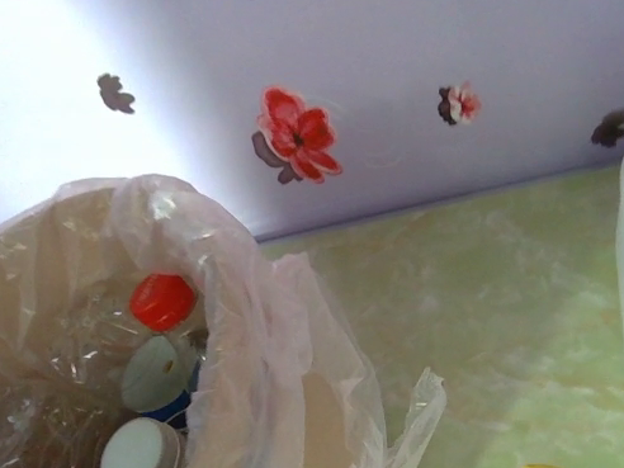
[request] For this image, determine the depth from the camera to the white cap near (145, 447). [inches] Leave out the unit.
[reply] 9.7
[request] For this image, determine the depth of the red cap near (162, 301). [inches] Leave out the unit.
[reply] 9.6
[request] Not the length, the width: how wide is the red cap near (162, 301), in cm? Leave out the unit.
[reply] 2.9
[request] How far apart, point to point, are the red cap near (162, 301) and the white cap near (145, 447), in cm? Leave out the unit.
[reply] 7.4
